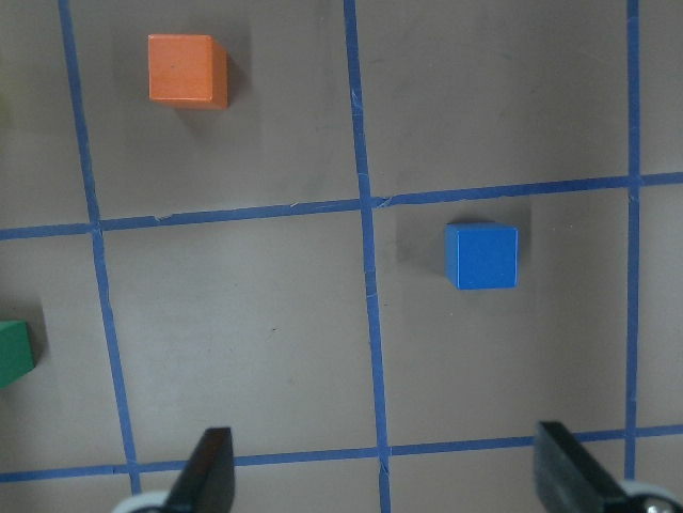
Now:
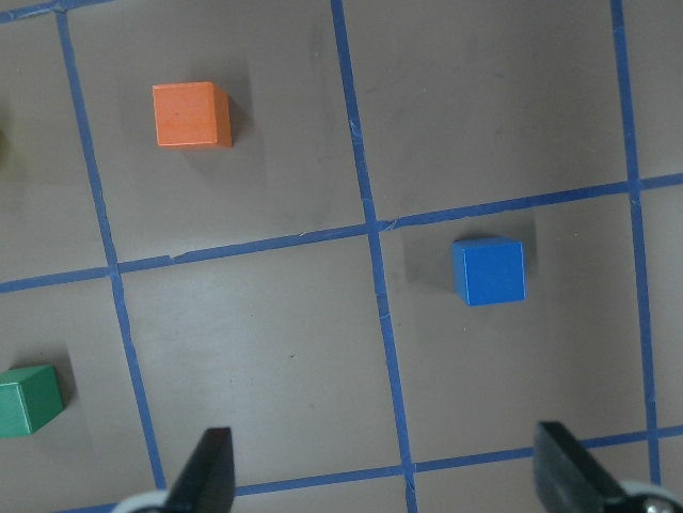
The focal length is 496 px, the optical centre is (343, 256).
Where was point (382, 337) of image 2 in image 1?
[367, 316]
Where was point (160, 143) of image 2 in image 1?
[152, 97]
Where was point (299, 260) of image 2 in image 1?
[288, 231]
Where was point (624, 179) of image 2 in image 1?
[625, 173]
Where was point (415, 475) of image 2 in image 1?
[390, 458]
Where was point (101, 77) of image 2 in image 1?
[95, 24]
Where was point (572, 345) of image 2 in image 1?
[558, 338]
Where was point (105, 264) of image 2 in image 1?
[86, 220]
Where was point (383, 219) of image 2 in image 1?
[378, 195]
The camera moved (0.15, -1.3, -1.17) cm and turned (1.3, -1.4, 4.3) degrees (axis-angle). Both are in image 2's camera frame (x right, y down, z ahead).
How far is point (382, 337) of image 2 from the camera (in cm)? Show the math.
Match in image 1: (367, 316)
Lens distortion: small
With the camera's turn undone = (367, 316) rotated by (-1.3, 1.4, -4.3) degrees = (384, 325)
Disparity in y = 325 - 337 = -12 px
Pixels from centre = 325 - 256 = 69 px
Depth = (focal length * move down - pixels from centre * move ahead) / disparity = (496 * (-1.3) - 69 * (-1.17)) / (-12) = (-644.8 - (-80.73)) / (-12) = -564.07 / (-12) = 47.0 cm
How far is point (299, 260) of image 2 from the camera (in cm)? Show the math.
Match in image 1: (288, 231)
Lens distortion: small
With the camera's turn undone = (288, 231) rotated by (-1.3, 1.4, -4.3) degrees = (299, 246)
Disparity in y = 246 - 260 = -14 px
Pixels from centre = 246 - 256 = -10 px
Depth = (focal length * move down - pixels from centre * move ahead) / disparity = (496 * (-1.3) - (-10) * (-1.17)) / (-14) = (-644.8 - 11.7) / (-14) = -656.5 / (-14) = 46.9 cm
